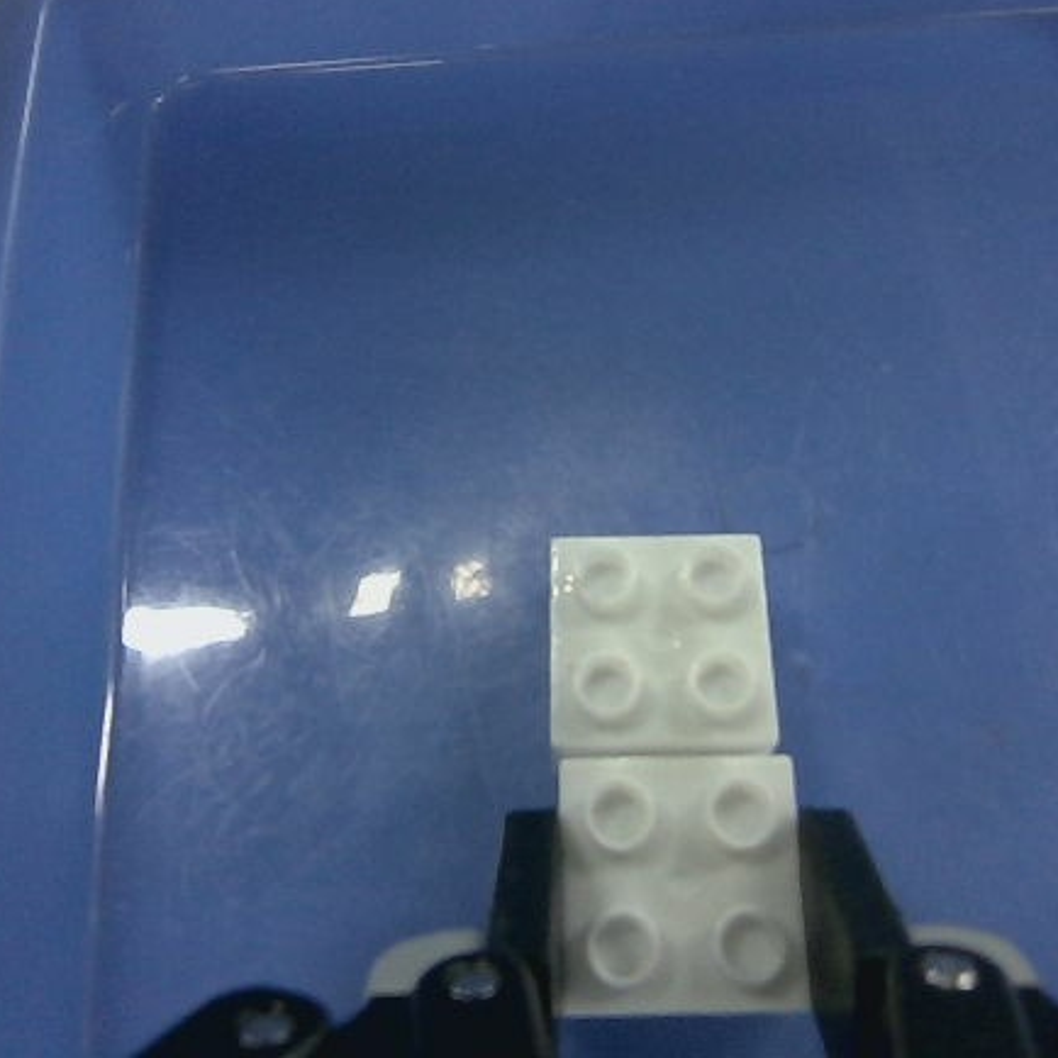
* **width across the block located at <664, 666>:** 3.1 cm.
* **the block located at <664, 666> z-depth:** 16.2 cm.
